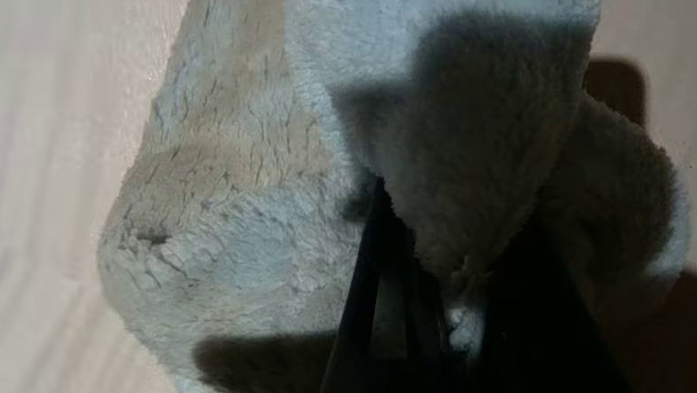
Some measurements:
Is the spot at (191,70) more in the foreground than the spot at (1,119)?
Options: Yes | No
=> Yes
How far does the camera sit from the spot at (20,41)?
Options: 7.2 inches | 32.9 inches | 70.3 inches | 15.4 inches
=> 7.2 inches
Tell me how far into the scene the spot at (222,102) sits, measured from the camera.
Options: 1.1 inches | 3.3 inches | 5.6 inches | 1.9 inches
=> 5.6 inches
